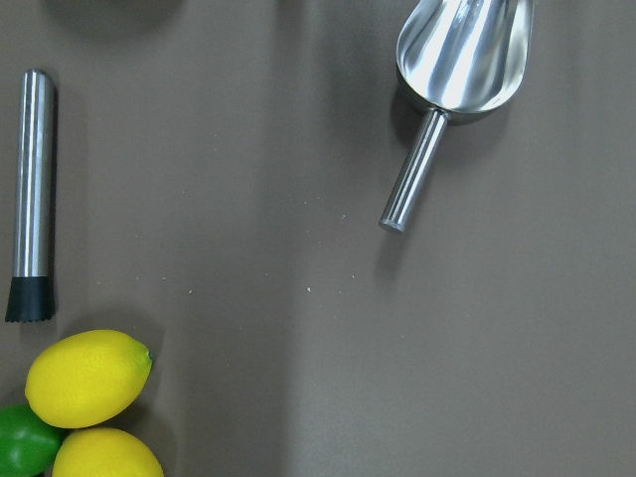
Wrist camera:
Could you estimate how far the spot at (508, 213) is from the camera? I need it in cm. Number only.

37.0

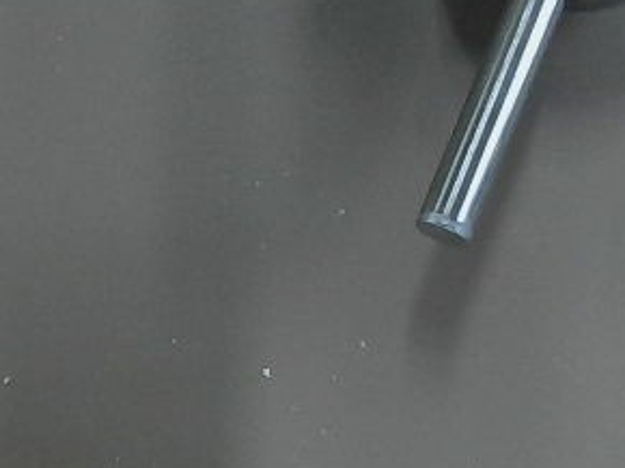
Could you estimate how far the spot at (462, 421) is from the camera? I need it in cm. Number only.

36.4

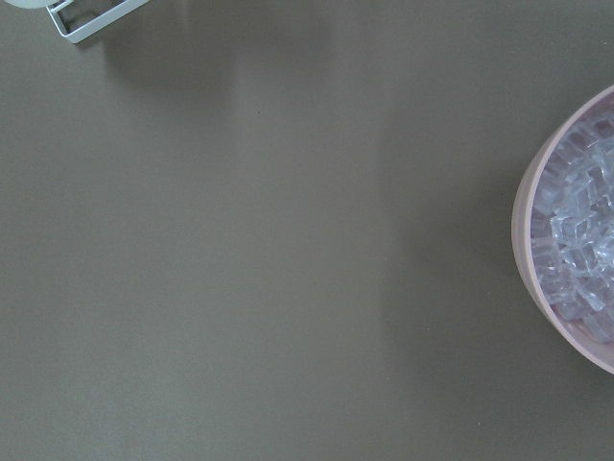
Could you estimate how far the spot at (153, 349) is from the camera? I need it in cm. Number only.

38.3

